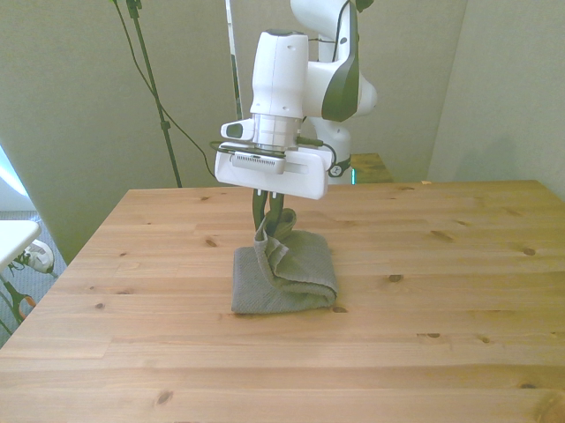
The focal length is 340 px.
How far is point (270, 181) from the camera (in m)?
0.582
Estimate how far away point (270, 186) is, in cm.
58.4
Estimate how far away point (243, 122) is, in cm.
55.5
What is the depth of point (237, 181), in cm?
60.3
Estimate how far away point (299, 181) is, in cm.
56.5
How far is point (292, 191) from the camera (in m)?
0.574
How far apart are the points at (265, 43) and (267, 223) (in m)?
0.289
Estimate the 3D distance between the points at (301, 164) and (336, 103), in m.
0.124
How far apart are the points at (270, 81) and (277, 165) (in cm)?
13.2
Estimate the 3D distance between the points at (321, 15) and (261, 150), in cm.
31.8
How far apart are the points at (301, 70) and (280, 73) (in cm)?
3.6
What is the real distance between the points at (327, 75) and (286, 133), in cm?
13.2
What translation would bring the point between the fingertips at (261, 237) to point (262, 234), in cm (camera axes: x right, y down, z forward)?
0.2, -0.6, -1.5
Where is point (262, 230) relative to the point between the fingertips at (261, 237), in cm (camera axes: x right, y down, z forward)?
0.3, -1.4, -1.7
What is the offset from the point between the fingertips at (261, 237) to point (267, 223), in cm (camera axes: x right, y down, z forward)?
1.1, -2.7, -2.3
